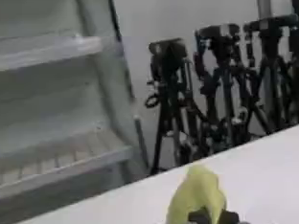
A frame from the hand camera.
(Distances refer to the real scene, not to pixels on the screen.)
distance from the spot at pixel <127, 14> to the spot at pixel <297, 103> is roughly 36.1 in
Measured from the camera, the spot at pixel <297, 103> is 54.0 in away.
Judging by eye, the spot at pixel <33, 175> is 40.6 in from the camera.
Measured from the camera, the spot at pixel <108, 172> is 56.5 in away.
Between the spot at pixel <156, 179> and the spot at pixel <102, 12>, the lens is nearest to the spot at pixel <156, 179>.
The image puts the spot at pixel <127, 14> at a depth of 63.7 in.
